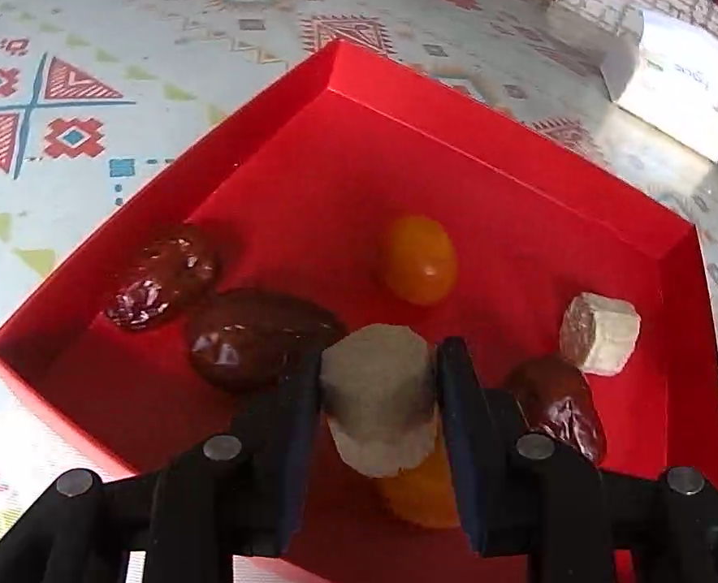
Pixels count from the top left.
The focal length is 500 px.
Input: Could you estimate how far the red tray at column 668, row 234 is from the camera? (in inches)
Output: 9.9 in, roughly.
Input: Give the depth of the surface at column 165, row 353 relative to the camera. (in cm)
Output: That's 15.7 cm.
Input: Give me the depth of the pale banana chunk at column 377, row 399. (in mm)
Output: Close to 110 mm.
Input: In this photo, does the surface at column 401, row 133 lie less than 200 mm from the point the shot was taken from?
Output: no
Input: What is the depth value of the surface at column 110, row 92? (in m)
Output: About 0.231 m from the camera.
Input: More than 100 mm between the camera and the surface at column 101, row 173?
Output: yes
